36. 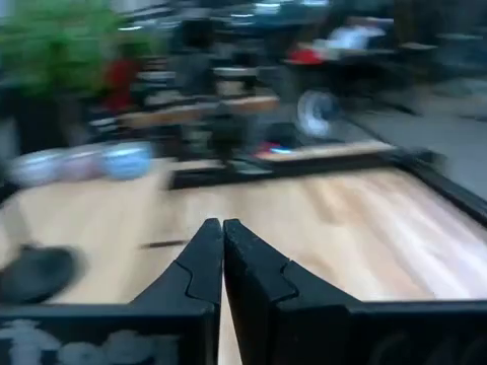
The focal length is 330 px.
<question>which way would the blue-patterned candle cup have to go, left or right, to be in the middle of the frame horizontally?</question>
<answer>right</answer>
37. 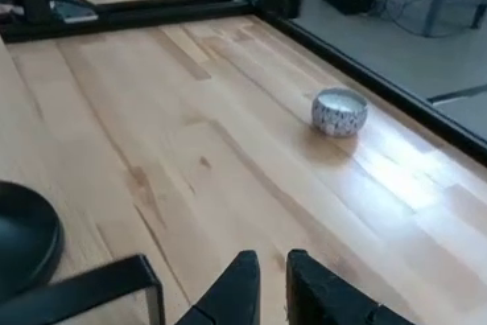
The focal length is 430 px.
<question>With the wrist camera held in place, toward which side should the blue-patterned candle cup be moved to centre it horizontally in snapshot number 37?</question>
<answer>left</answer>
